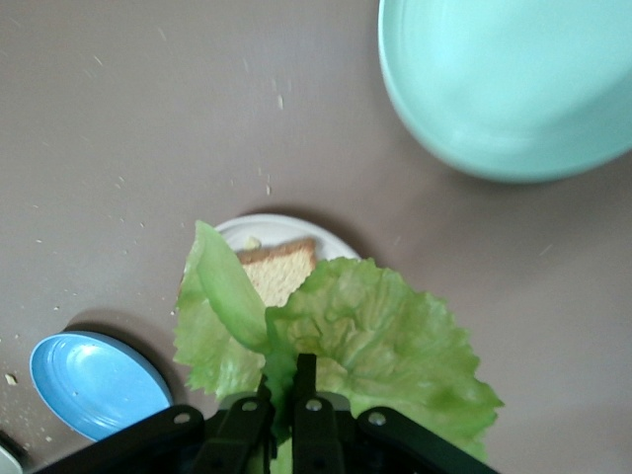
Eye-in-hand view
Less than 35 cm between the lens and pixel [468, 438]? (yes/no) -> yes
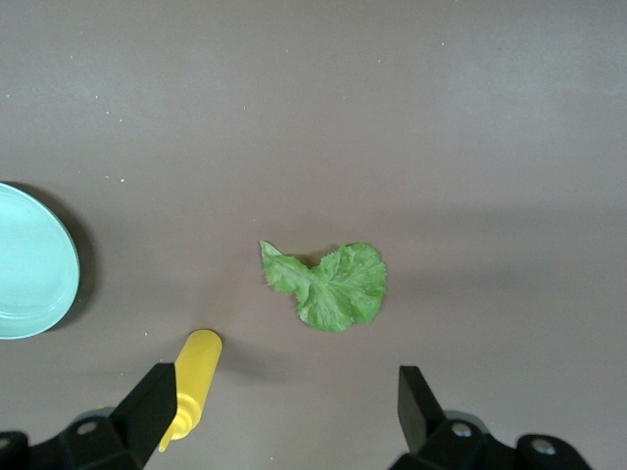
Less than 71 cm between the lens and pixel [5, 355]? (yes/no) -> yes
